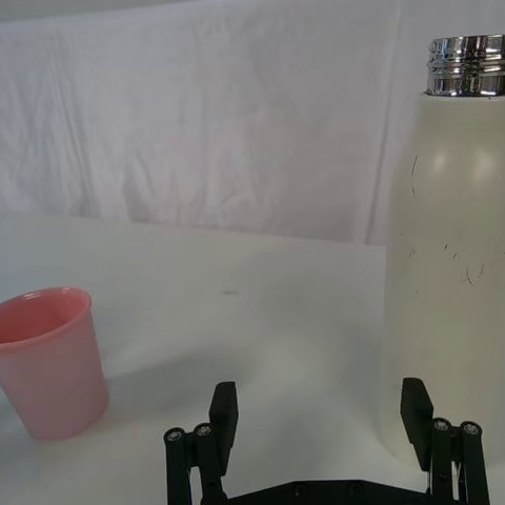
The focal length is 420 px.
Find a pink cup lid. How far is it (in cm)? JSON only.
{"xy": [44, 361], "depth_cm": 24.5}
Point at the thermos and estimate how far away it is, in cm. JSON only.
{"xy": [461, 253], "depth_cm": 18.1}
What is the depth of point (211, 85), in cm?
59.6
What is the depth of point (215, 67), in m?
0.584
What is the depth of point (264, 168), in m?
0.622
